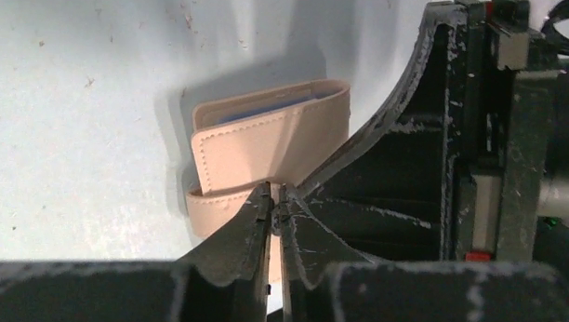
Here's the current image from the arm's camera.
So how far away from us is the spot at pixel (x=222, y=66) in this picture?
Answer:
about 16.6 cm
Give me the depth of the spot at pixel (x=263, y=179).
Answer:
about 18.7 cm
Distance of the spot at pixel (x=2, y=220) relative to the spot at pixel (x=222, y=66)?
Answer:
about 10.4 cm
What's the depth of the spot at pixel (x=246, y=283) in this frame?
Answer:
about 6.4 cm
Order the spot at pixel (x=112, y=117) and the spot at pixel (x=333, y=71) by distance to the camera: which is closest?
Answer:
the spot at pixel (x=112, y=117)
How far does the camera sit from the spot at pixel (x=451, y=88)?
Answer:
about 12.7 cm
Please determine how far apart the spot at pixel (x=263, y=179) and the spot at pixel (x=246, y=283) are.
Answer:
about 12.4 cm
